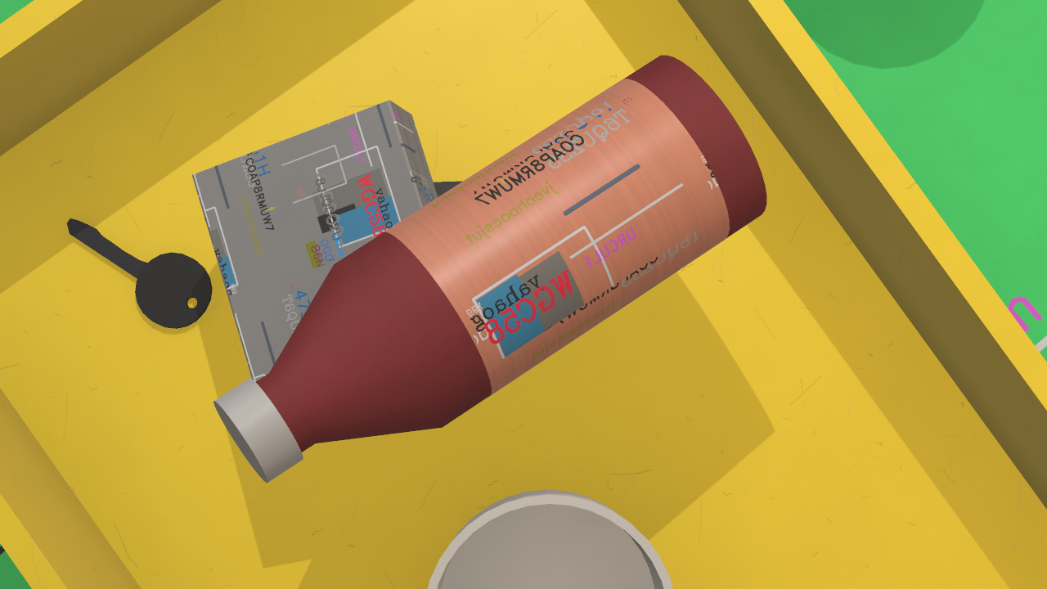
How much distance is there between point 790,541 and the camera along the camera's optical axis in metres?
0.884

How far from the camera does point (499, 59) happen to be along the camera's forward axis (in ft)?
2.935

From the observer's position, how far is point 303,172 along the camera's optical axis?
2.682 feet

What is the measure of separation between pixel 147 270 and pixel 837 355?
0.251 meters

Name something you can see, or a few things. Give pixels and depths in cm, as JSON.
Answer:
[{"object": "key", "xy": [156, 279], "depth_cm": 88.6}]

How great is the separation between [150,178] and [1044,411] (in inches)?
13.07

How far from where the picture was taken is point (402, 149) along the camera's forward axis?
2.658ft

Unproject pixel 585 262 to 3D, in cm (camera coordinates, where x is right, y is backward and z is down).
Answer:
(1.9, -75.1, -1.0)

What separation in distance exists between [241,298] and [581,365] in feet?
0.450

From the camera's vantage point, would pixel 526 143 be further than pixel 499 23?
No

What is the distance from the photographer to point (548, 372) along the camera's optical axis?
0.888 m

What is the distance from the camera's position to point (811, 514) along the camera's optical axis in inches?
34.84

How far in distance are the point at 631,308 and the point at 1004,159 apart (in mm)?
147

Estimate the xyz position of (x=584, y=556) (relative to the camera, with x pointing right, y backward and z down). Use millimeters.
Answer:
(22, -880, 94)

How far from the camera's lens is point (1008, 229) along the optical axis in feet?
2.933

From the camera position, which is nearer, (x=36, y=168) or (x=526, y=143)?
(x=526, y=143)

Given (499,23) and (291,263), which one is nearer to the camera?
(291,263)

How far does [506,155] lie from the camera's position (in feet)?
2.529
